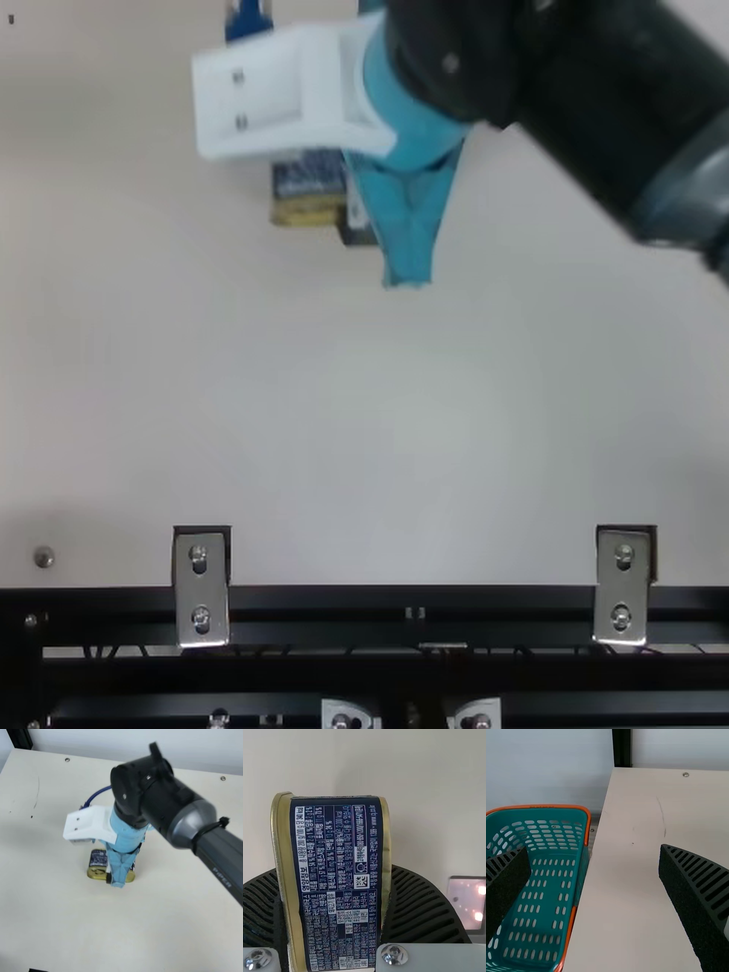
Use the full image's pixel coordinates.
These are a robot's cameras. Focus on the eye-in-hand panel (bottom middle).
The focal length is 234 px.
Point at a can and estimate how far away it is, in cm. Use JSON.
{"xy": [338, 883], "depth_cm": 9.6}
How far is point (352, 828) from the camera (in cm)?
9.1
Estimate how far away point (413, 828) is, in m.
0.183
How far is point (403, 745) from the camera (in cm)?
16.9
